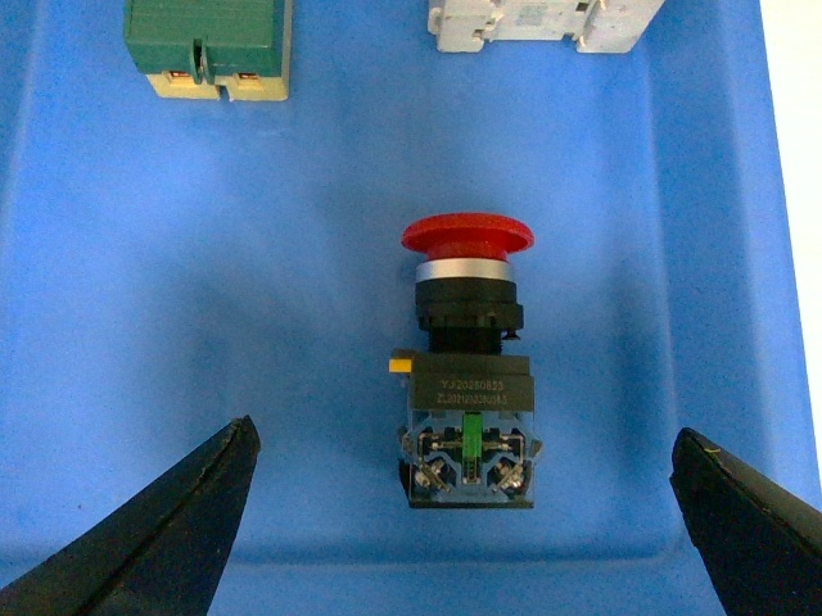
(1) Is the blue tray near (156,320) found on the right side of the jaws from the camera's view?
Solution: no
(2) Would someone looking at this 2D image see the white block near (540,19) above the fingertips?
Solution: Yes.
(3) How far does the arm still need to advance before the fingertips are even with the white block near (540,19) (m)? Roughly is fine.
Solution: Approx. 0.12 m.
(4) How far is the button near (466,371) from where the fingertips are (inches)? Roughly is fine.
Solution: Distance is 1 in.
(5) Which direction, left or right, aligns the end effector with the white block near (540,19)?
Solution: Pretty sure it's right.
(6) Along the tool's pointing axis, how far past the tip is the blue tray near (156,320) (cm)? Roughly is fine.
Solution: 6 cm forward.
